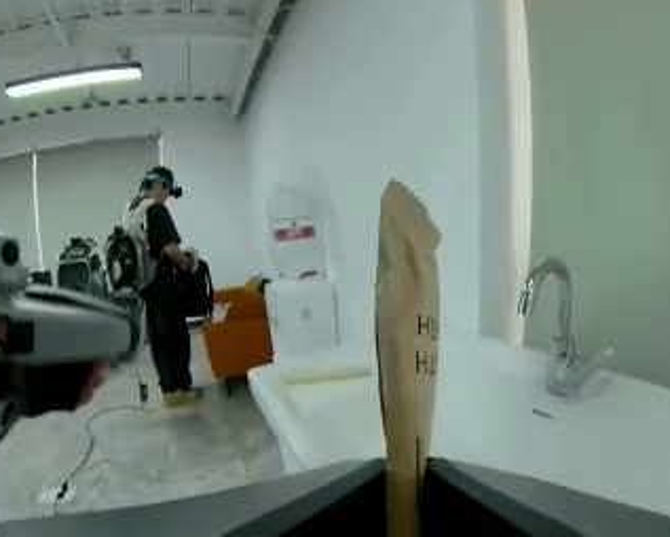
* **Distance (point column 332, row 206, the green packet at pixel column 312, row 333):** green packet not found
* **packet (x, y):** column 406, row 390
